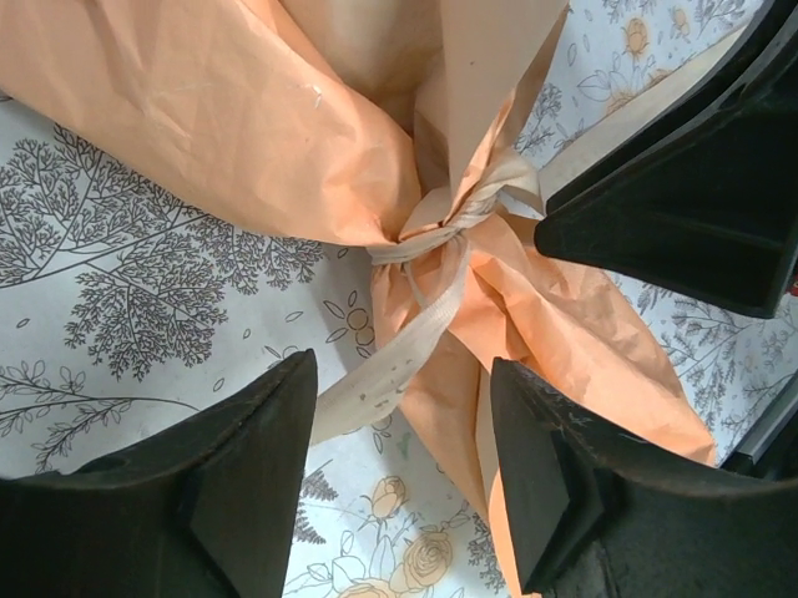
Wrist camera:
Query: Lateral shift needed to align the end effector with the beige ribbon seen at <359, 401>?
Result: left: 13 mm
